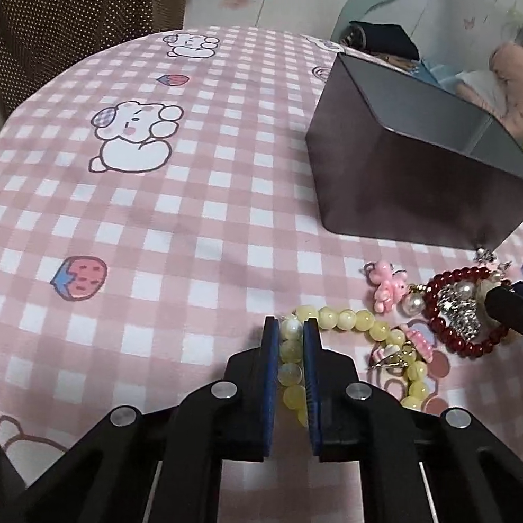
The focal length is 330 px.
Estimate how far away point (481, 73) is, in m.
1.205
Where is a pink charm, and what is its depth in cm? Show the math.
Pixel: (390, 283)
Edges: (384, 262), (393, 308)
Apparent size = sqrt((393 - 384)^2 + (308 - 262)^2) = 47 px
True size: about 2.3 cm
Distance = focal length * true size / apparent size = 330 * 2.3 / 47 = 16.1 cm
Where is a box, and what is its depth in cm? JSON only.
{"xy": [408, 162], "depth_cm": 13.7}
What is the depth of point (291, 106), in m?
0.248
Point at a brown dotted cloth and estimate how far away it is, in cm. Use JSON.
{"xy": [91, 9], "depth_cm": 45.7}
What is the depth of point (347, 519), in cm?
8.9
